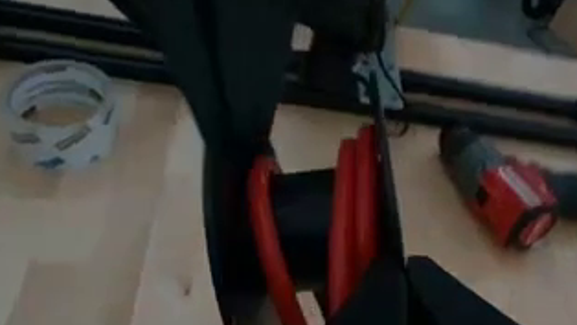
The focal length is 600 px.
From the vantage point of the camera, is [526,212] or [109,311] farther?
[526,212]

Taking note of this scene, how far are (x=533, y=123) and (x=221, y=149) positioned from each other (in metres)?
0.633

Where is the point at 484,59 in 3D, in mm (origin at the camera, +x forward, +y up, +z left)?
(777, 137, -261)

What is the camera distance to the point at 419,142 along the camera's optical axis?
656 mm

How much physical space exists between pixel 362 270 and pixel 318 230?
0.016 m

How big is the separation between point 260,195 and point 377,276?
0.136ft

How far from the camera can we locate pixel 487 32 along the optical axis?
2279mm

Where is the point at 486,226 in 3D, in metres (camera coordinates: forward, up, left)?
(0.588, -0.065, -0.200)

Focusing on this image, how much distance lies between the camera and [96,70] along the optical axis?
1.906 ft

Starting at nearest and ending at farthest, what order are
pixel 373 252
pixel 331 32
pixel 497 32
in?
pixel 373 252, pixel 331 32, pixel 497 32

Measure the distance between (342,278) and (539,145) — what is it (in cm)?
63.3

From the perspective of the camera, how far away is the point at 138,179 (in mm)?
561

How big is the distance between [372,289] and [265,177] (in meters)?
0.049

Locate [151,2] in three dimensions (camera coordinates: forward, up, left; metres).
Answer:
(0.136, 0.035, 0.030)

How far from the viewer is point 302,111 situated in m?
0.658

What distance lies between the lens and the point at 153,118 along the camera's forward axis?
2.012 ft

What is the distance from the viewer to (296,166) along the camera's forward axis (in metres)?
0.604

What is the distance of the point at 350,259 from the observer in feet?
0.377

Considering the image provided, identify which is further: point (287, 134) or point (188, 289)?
point (287, 134)

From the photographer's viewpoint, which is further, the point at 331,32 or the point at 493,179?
the point at 331,32

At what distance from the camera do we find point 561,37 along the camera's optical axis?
233.8cm

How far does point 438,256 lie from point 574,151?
0.256m

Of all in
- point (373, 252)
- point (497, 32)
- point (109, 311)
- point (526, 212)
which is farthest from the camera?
point (497, 32)
